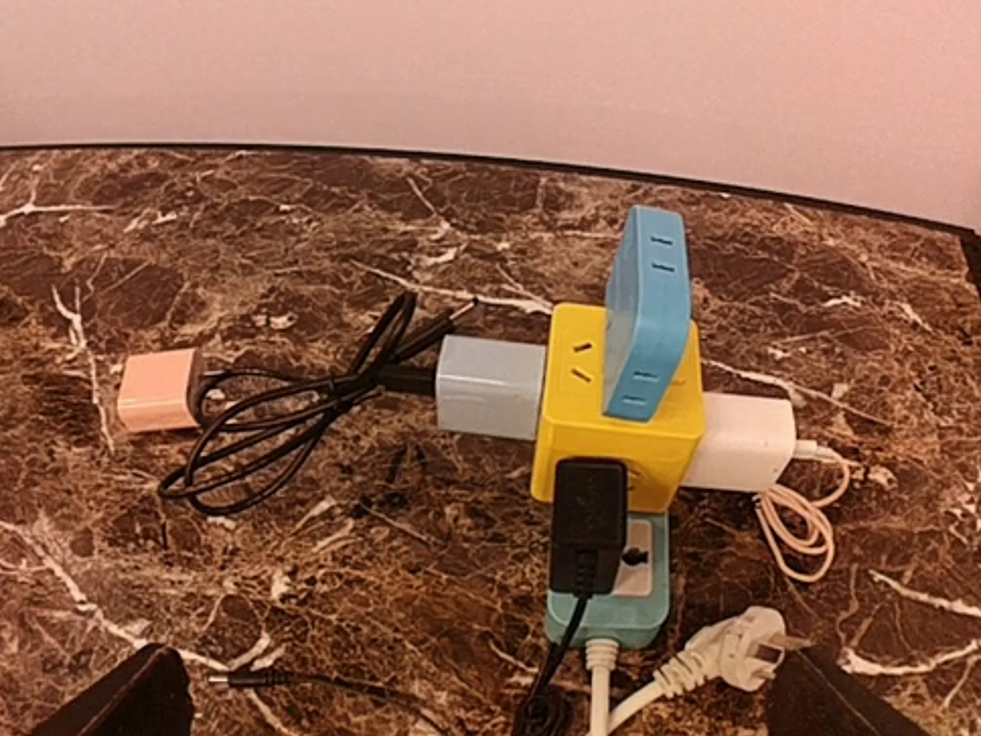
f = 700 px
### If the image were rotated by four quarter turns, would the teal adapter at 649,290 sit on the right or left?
right

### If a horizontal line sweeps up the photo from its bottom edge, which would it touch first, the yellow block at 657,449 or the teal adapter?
the yellow block

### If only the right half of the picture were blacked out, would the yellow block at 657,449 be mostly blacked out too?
yes

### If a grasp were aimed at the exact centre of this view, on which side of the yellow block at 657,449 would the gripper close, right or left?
left

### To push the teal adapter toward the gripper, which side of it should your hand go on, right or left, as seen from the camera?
right

